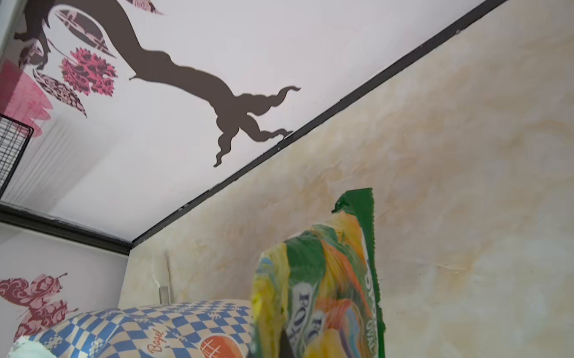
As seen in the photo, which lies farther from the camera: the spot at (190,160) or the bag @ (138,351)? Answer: the spot at (190,160)
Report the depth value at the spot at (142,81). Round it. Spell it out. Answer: forty-six centimetres
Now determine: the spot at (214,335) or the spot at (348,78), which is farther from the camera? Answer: the spot at (348,78)
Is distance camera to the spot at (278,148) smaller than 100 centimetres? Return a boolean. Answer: true
